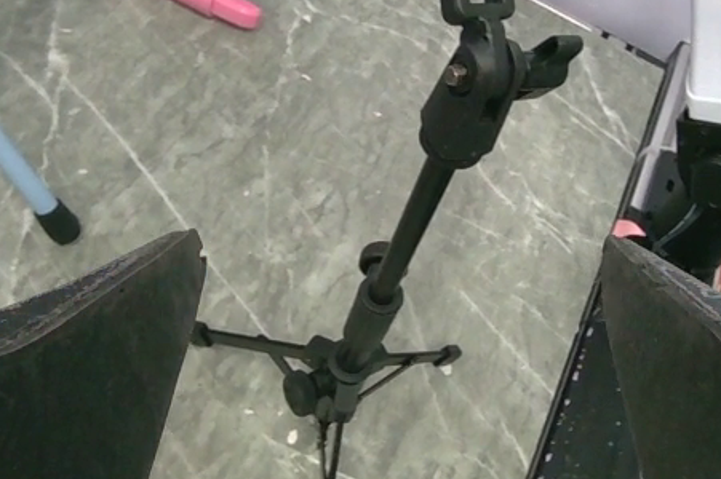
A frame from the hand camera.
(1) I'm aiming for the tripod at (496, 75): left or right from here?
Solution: Right, no doubt.
